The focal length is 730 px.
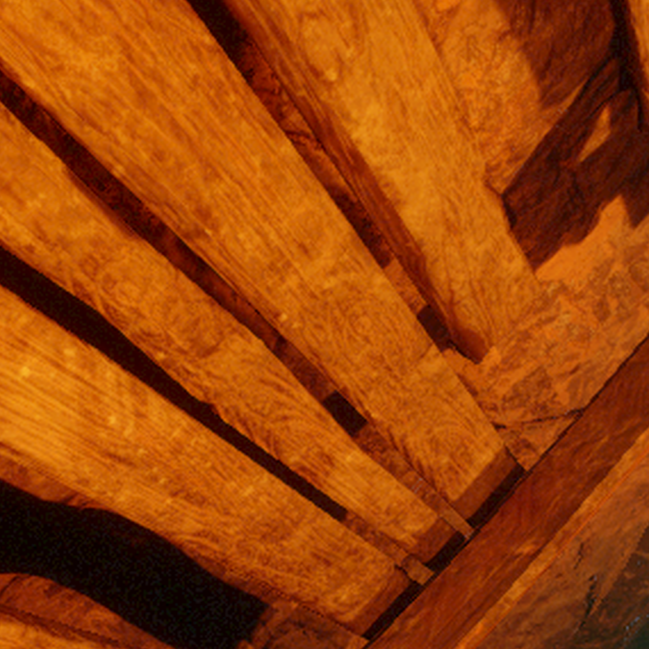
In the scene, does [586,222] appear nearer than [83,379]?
No

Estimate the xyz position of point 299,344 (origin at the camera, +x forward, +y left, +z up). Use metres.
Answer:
(1.53, 0.06, -0.05)

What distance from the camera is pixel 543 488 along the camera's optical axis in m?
2.16

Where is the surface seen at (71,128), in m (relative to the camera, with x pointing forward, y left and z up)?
(1.07, 0.37, 0.28)

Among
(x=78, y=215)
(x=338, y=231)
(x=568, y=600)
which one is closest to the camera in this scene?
(x=78, y=215)

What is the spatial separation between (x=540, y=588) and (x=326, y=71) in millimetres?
3206

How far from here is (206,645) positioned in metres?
2.68

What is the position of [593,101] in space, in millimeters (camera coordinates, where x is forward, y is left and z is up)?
(2321, -746, 612)

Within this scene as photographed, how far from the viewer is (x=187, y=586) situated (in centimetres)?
258

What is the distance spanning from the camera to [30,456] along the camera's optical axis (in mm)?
1210

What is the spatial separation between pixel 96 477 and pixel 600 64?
1.71 meters

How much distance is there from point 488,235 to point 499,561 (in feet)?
3.12

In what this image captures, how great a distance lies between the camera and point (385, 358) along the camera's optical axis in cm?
172

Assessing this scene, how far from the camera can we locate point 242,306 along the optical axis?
1938 mm

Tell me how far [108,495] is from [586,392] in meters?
2.43

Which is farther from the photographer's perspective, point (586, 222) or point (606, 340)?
point (606, 340)

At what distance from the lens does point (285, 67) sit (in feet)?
4.15

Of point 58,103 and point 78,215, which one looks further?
point 78,215

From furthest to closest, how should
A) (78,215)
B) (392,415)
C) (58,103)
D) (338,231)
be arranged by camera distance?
(392,415) → (338,231) → (78,215) → (58,103)

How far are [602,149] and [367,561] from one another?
5.08ft

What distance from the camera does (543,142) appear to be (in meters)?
2.31

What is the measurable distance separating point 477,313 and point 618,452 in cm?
66

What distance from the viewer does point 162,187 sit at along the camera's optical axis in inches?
46.7
